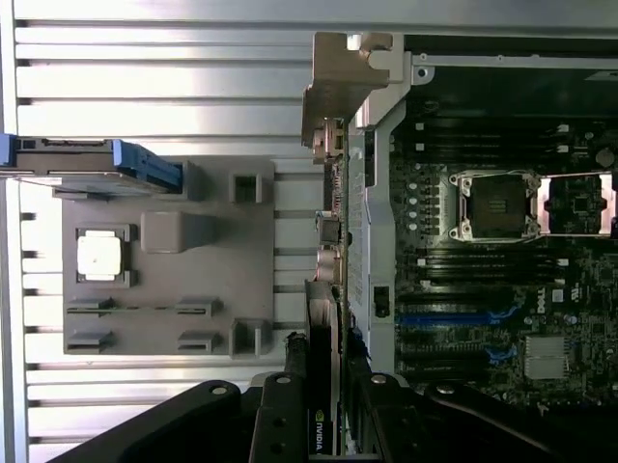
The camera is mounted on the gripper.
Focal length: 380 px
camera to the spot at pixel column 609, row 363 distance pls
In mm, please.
404mm

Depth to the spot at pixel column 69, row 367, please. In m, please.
0.405m

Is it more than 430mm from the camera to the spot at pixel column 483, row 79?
nope

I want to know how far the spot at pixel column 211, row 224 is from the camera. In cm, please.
39.4cm

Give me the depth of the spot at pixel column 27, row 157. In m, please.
0.243m

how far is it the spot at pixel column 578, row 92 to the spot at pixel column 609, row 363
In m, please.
0.290m

